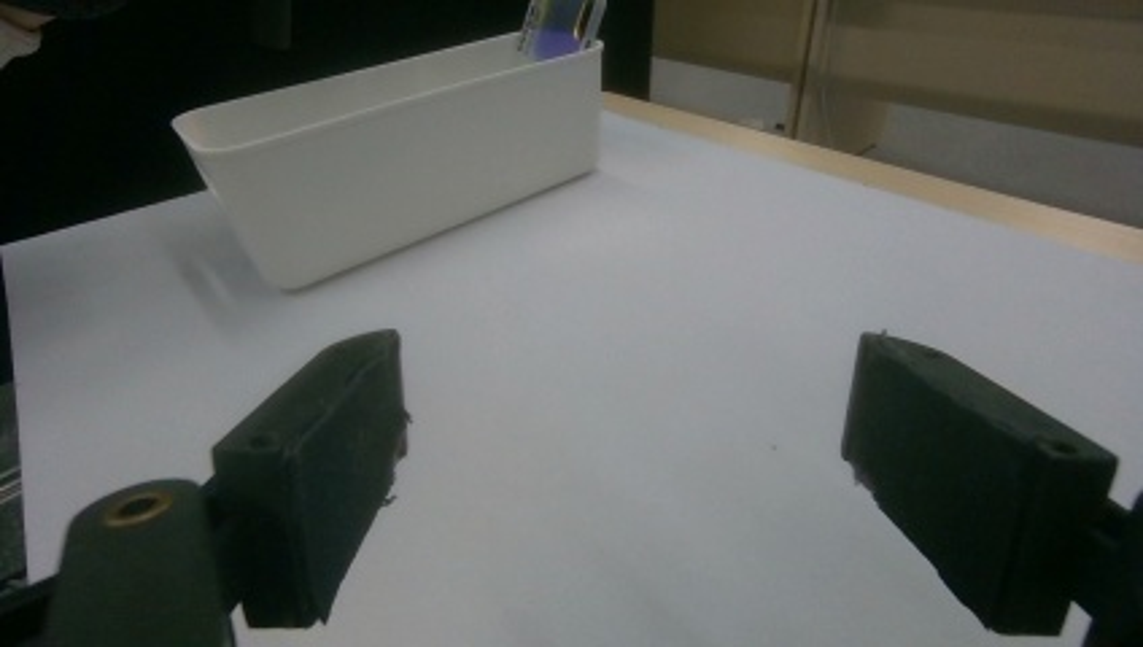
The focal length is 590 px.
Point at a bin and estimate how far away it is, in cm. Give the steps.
Position in the image: (405, 163)
Edge pixels: (224, 206), (599, 85)
Apparent size = √((599 - 224)² + (206 - 85)²) = 394 px
True size ≈ 25.6 cm
Depth = focal length · true size / apparent size = 590 · 25.6 / 394 = 38.3 cm
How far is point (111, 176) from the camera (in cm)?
68.1
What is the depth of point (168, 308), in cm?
34.8
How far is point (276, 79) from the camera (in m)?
0.75
